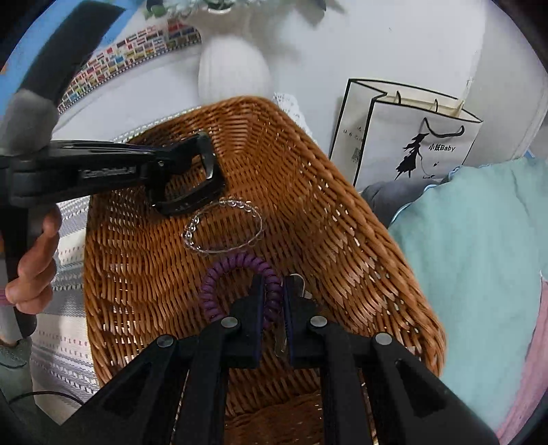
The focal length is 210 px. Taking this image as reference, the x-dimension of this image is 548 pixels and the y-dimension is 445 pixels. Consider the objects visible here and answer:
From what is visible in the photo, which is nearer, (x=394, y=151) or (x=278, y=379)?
(x=278, y=379)

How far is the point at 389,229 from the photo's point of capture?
0.17 metres

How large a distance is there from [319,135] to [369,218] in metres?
0.35

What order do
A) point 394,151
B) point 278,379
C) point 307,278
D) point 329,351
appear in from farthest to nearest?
point 394,151 > point 307,278 > point 278,379 > point 329,351

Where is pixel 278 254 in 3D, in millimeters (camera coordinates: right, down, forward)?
(4, 20, 157)

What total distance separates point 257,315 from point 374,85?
381mm

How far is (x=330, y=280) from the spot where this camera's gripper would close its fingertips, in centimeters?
3.8

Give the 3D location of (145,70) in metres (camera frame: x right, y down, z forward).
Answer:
(-0.198, -0.244, 0.211)

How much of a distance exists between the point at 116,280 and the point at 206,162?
0.12 meters

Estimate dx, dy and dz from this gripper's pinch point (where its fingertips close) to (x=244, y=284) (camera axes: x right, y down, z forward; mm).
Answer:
(-21, 3, 13)

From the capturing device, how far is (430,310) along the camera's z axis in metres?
0.08

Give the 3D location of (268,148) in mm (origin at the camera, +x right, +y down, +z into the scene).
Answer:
(-4, -74, 185)

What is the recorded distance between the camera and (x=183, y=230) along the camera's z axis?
0.17m

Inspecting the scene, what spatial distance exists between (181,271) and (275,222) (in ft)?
0.28

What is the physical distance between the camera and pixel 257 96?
0.620 feet

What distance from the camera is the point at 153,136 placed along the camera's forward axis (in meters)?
0.17

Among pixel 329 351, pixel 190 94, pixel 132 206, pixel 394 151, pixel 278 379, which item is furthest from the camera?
pixel 394 151

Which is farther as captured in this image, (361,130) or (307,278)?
(361,130)

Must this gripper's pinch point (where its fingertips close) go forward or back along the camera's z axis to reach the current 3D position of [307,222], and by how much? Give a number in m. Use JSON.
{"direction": "forward", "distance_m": 0.021}

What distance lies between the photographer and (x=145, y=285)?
0.14 metres

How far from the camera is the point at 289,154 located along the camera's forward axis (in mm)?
159

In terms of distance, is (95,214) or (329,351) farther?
(95,214)

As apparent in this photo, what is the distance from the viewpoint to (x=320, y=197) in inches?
5.39

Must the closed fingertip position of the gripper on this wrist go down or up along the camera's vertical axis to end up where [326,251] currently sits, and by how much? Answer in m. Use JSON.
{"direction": "up", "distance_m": 0.021}

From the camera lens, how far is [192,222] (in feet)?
0.55

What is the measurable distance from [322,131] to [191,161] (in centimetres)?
31.4

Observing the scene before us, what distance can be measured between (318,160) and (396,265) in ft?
0.28
